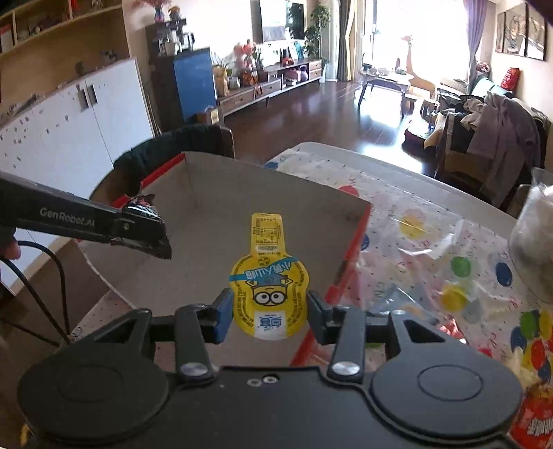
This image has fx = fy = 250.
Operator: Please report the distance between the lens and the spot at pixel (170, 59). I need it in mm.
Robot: 1572
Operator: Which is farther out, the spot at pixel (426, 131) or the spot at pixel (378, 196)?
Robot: spot at pixel (426, 131)
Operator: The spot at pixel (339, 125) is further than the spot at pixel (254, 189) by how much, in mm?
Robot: 2179
